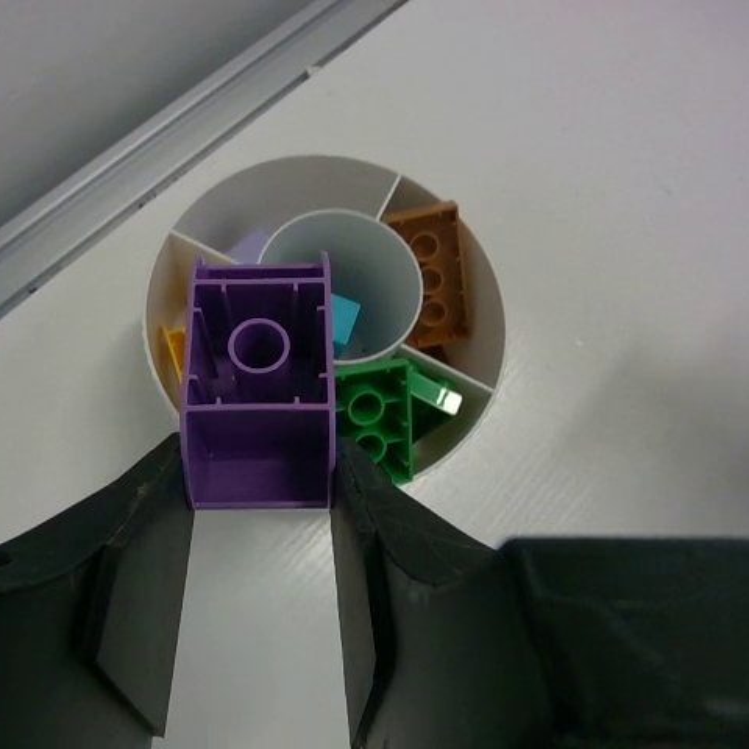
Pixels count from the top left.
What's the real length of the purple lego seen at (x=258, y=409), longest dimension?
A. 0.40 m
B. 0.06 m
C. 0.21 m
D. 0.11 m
B. 0.06 m

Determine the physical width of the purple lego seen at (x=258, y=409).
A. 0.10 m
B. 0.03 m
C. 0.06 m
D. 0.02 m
B. 0.03 m

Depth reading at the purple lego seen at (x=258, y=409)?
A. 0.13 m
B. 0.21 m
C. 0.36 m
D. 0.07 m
A. 0.13 m

